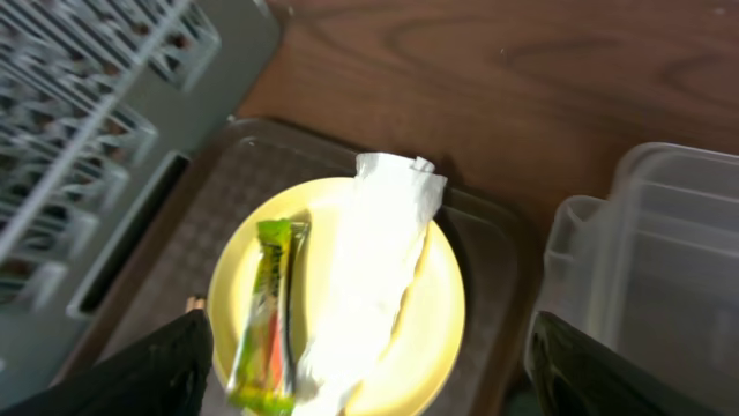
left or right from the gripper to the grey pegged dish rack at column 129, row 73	left
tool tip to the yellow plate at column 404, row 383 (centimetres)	18.0
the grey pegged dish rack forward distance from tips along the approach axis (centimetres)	20.4
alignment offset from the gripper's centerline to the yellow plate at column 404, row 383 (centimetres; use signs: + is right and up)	[2.5, -14.1]
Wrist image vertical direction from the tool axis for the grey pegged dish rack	up
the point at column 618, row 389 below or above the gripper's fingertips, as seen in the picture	below
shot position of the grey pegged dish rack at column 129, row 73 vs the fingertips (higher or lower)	higher
